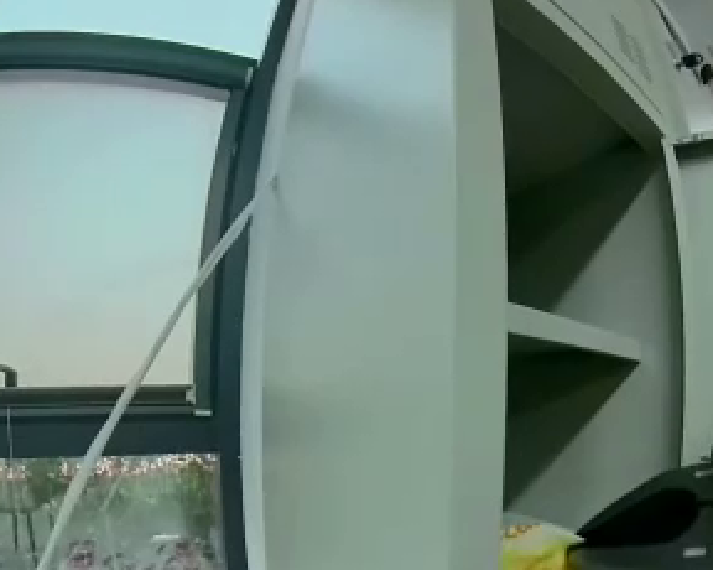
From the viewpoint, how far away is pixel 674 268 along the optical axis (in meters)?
0.293

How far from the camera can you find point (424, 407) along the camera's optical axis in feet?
0.466

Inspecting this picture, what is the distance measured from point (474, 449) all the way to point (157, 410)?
0.741m

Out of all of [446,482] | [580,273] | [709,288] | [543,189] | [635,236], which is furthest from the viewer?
[543,189]

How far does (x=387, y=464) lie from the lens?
0.158 m

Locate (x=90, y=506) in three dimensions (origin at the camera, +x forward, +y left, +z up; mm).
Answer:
(671, 622, -432)

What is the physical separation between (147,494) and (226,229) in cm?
61.1

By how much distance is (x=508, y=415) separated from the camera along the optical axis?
17.46 inches

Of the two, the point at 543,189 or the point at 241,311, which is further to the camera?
the point at 241,311

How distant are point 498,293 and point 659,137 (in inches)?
13.05

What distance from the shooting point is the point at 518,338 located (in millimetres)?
249

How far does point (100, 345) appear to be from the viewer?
28.27 inches

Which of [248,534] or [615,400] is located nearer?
[615,400]

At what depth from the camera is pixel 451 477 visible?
0.120 metres

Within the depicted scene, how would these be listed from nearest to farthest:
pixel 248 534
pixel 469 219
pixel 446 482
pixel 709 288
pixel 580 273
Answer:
pixel 446 482 < pixel 469 219 < pixel 709 288 < pixel 580 273 < pixel 248 534

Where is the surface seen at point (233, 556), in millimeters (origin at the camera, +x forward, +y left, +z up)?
(632, 281, -531)

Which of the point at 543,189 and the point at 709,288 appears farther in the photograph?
the point at 543,189

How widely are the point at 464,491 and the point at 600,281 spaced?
0.350 m

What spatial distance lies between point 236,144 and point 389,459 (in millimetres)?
916

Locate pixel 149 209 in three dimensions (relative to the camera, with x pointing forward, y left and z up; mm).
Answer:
(833, 448, 183)

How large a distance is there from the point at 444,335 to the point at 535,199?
1.383ft

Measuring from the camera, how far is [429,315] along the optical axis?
5.98 inches

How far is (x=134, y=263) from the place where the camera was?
31.12 inches
